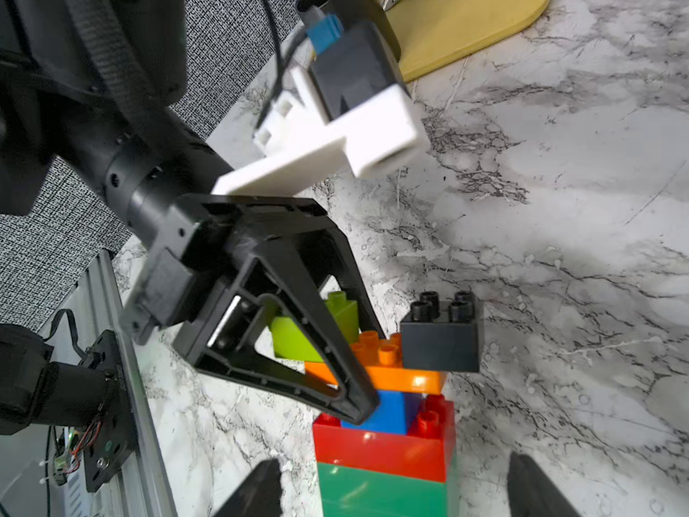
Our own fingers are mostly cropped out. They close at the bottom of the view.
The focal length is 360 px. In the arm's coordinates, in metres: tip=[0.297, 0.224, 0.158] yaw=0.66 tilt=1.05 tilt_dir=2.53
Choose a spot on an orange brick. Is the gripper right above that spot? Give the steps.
Orange brick: pixel (377, 352)
Spot straight below the gripper: (508, 492)
Error right in the picture ≈ -0.027 m
Error up in the picture ≈ 0.050 m
Picture right, in the arm's axes = (cos(yaw), sin(yaw)) = (cos(0.66), sin(0.66)) = (0.790, 0.613)
Picture up, in the arm's axes = (-sin(yaw), cos(yaw)) = (-0.613, 0.790)
Move = error right · picture right + error up · picture up = -0.027 · (0.790, 0.613) + 0.050 · (-0.613, 0.790) = (-0.052, 0.023) m
New position = tip + move = (0.297, 0.224) + (-0.052, 0.023) = (0.245, 0.247) m
Distance to move = √((-0.052)² + 0.023²) = 0.057 m
Lined up (within 0.02 m)? 0.057 ≥ 0.02, so no
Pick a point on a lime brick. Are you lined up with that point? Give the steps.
Lime brick: pixel (292, 347)
Spot straight below the gripper: (508, 492)
Error right in the picture ≈ -0.058 m
Error up in the picture ≈ 0.050 m
Picture right, in the arm's axes = (cos(yaw), sin(yaw)) = (cos(0.66), sin(0.66)) = (0.790, 0.613)
Picture up, in the arm's axes = (-sin(yaw), cos(yaw)) = (-0.613, 0.790)
Move = error right · picture right + error up · picture up = -0.058 · (0.790, 0.613) + 0.050 · (-0.613, 0.790) = (-0.076, 0.004) m
New position = tip + move = (0.297, 0.224) + (-0.076, 0.004) = (0.221, 0.228) m
Distance to move = √((-0.076)² + 0.004²) = 0.076 m
Lined up (within 0.02 m)? 0.076 ≥ 0.02, so no
